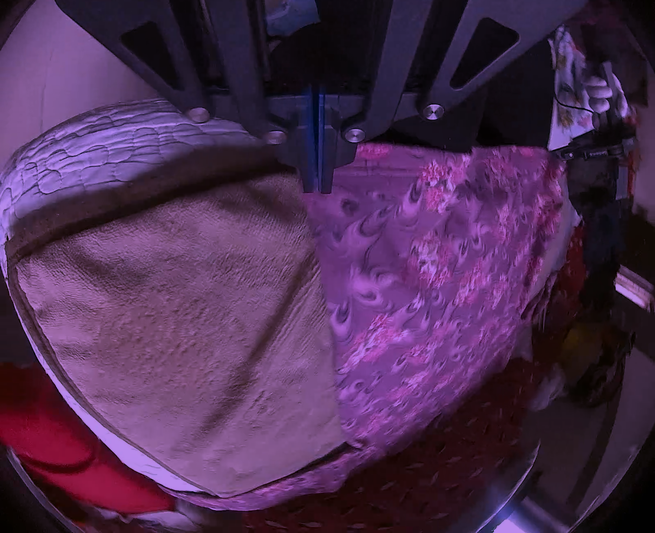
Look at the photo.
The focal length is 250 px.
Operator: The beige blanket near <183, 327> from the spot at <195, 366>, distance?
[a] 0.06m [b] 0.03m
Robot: [b] 0.03m
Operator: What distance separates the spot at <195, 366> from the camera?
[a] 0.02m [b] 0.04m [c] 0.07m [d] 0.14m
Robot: [d] 0.14m
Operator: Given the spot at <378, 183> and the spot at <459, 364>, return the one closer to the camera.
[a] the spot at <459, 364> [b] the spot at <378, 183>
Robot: [b] the spot at <378, 183>
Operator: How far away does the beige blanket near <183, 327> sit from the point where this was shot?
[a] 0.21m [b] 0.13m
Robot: [b] 0.13m
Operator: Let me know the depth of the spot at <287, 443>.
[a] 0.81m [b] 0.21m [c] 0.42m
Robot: [b] 0.21m
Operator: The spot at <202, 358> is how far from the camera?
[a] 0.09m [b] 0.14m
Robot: [b] 0.14m
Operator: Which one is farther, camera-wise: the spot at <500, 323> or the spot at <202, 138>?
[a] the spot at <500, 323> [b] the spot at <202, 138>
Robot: [a] the spot at <500, 323>
